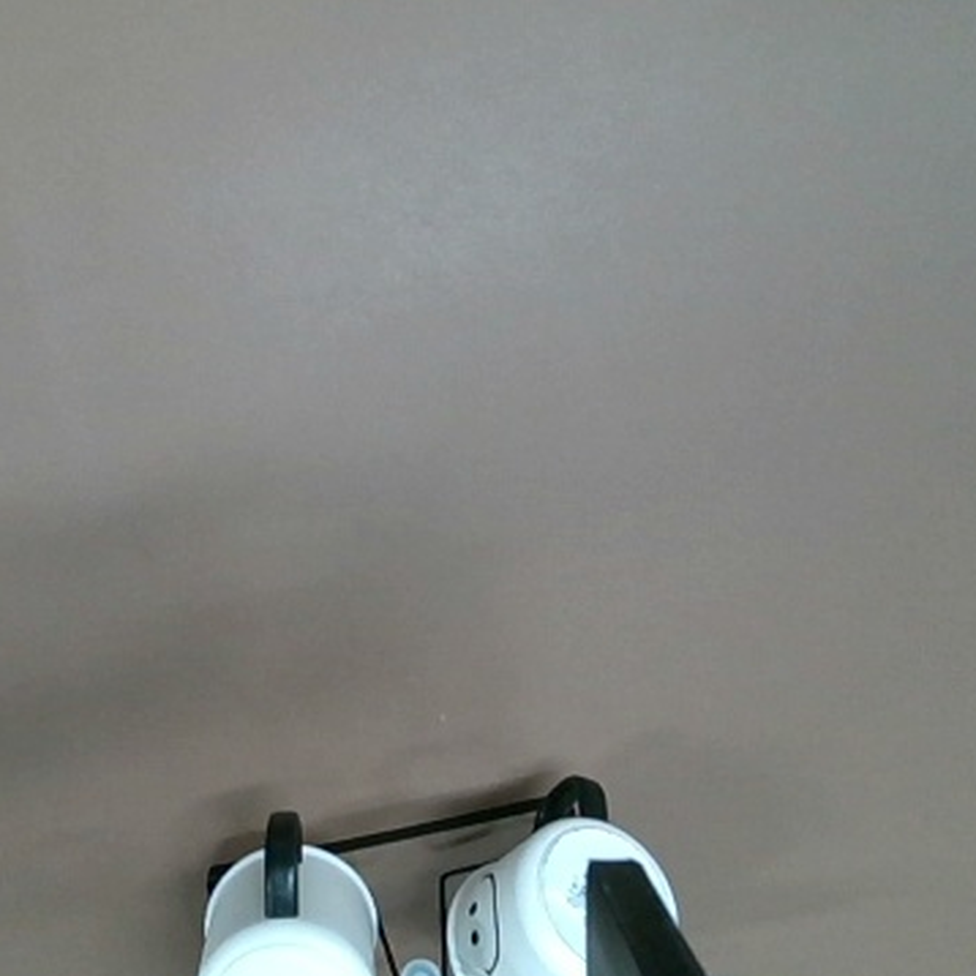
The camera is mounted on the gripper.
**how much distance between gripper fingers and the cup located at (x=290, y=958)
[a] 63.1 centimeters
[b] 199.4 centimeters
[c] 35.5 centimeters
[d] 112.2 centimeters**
c

